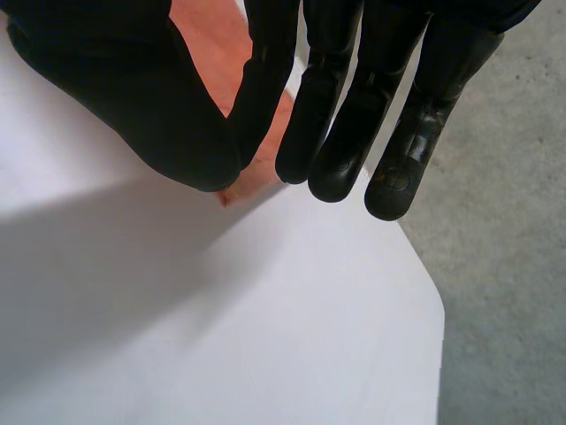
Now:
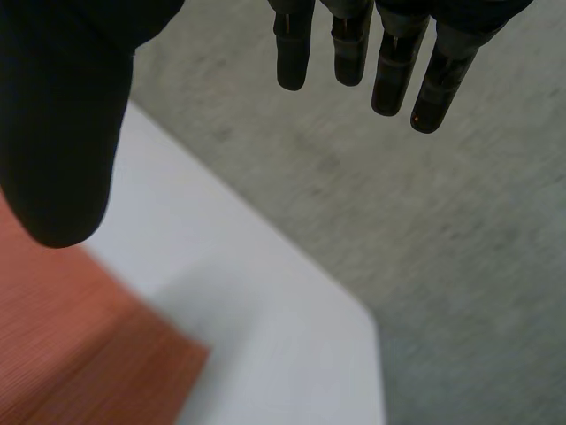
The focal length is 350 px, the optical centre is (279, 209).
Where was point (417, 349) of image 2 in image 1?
[477, 351]
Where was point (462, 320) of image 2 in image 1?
[541, 342]
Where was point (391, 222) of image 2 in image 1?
[505, 219]
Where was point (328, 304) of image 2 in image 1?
[410, 277]
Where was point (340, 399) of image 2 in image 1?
[406, 371]
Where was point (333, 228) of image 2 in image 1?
[438, 205]
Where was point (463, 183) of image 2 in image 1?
out of view
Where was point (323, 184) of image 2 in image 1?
[445, 157]
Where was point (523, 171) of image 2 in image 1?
out of view
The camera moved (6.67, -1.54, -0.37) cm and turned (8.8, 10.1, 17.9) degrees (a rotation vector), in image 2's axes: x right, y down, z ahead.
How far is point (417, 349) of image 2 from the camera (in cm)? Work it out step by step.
Same point in image 1: (477, 351)
Lens distortion: small
Without the rotation = (477, 351) rotated by (-8.8, -10.1, -17.9) degrees = (452, 342)
Parallax in x = 452 − 417 = 35 px
Pixels from centre = 452 − 279 = 173 px
Depth = (focal length × move right − pixels from centre × move ahead) / parallax = (350 × 6.67 − 173 × (-0.37)) / 35 = (2334.5 − (-64.01)) / 35 = 2398.51 / 35 = 68.5 cm
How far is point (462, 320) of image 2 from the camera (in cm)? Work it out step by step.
Same point in image 1: (541, 342)
Lens distortion: small
Without the rotation = (541, 342) rotated by (-8.8, -10.1, -17.9) degrees = (499, 312)
Parallax in x = 499 − 462 = 37 px
Pixels from centre = 499 − 279 = 220 px
Depth = (focal length × move right − pixels from centre × move ahead) / parallax = (350 × 6.67 − 220 × (-0.37)) / 37 = (2334.5 − (-81.4)) / 37 = 2415.9 / 37 = 65.3 cm
